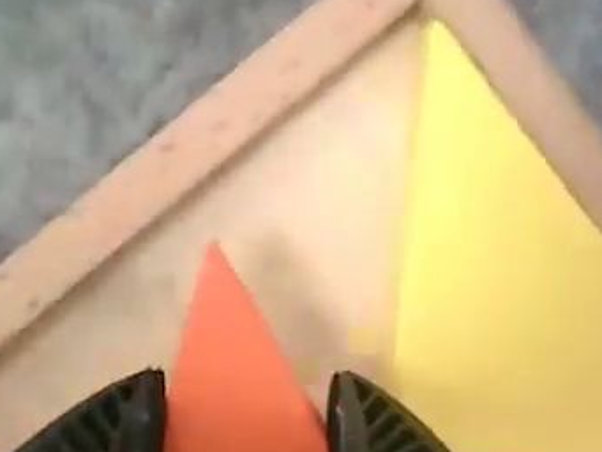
Straight-line distance, the square wooden tray @ (110, 193) to the surface at (216, 200): 0.7 in.
The camera sees the surface at (406, 346) at a depth of 5.3 in.
The z-distance from the camera to the square wooden tray @ (110, 193) is 5.0 in.
The distance of the big yellow triangle @ (535, 323) from the surface at (336, 113) is about 1.9 in.
The direct distance between the surface at (293, 332) and the surface at (406, 346) works out to 0.7 in.
In this image, the depth of the big yellow triangle @ (535, 323) is roughly 5.3 in.
Between the surface at (293, 332) and the surface at (59, 451), the one that lies farther from the camera is the surface at (293, 332).
The picture puts the surface at (511, 293) at a depth of 5.3 in.
